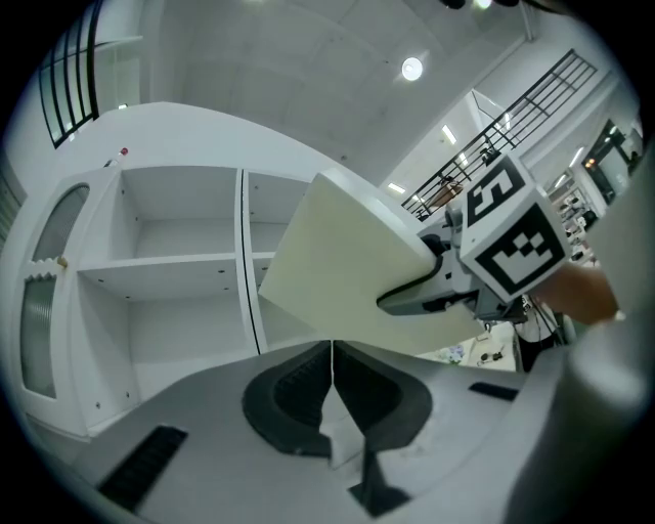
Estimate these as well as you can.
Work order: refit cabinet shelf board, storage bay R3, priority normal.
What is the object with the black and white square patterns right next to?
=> The pale flat board
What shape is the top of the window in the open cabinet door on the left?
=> Curved, like an arch
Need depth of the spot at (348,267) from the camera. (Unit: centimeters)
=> 17.4 cm
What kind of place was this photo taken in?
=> A bright indoor space with a railed upper level
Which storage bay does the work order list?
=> The work order lists storage bay R3.
